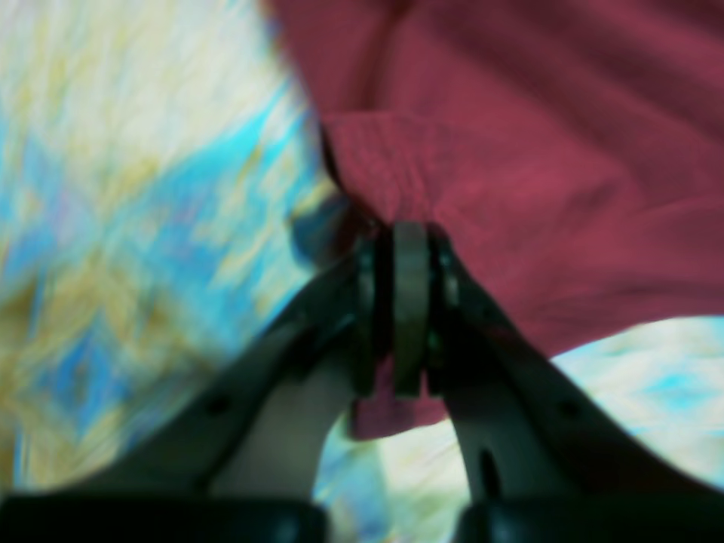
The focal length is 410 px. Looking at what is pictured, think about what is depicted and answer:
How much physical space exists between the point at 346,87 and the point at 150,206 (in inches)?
3.61

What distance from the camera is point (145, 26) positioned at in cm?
18.2

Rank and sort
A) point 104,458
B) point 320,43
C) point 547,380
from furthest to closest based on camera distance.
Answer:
1. point 320,43
2. point 104,458
3. point 547,380

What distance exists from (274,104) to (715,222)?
206mm

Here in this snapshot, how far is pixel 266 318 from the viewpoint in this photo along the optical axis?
0.531ft

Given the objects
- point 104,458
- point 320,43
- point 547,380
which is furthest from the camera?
point 320,43

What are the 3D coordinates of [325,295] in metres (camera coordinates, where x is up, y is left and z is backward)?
(-0.005, 0.008, -0.091)

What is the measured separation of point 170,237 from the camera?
0.541 ft

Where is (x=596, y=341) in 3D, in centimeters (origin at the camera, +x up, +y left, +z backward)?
(-3.0, -10.2, -16.8)

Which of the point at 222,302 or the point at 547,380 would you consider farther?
the point at 222,302

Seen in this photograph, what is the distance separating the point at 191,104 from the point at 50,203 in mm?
64

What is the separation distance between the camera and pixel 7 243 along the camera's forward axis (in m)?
0.159

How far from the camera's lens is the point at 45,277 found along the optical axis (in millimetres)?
158

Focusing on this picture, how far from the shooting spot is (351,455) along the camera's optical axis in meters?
0.157

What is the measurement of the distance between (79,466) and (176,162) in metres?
0.114

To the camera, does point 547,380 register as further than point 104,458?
No

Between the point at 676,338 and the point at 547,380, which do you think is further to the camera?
the point at 676,338

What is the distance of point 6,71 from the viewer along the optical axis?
172mm

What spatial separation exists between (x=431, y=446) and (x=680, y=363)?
0.412ft

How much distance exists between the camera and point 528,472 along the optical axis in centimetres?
6.1

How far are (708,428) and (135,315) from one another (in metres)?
0.252

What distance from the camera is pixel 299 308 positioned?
0.089 metres

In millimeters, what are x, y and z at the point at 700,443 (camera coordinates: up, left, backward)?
(-80, -158, -174)
